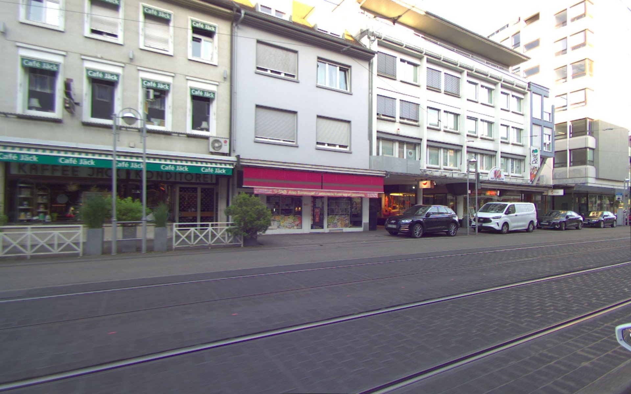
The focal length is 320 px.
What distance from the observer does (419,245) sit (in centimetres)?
1230

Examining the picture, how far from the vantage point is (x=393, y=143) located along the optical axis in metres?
21.9

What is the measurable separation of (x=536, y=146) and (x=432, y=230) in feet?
55.6

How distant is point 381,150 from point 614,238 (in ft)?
40.9

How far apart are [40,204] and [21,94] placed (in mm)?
3981

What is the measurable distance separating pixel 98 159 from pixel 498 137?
29130 mm

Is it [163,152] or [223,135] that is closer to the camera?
[163,152]

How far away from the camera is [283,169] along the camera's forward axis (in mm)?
15689

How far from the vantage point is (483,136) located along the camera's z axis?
27.0 meters

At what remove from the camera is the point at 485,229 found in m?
20.9

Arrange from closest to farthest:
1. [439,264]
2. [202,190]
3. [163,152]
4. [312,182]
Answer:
1. [439,264]
2. [163,152]
3. [312,182]
4. [202,190]

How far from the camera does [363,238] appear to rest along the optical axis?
14.8 m

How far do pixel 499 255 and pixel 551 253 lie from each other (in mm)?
1943

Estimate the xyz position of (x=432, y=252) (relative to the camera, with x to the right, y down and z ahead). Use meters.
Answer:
(3.50, 1.55, 9.85)

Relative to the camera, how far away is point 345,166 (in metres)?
17.3

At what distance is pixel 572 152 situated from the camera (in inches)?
1627

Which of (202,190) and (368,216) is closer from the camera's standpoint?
(202,190)

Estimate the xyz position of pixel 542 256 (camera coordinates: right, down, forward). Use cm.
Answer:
(616, 152, 888)

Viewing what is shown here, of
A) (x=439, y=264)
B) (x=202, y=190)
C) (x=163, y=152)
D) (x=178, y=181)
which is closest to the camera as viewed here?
(x=439, y=264)

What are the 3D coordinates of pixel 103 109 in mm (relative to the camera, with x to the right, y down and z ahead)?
(-11698, -4708, 17601)

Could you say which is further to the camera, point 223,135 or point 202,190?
point 202,190

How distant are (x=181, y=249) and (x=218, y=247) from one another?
4.14ft

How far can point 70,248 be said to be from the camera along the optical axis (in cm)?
1076
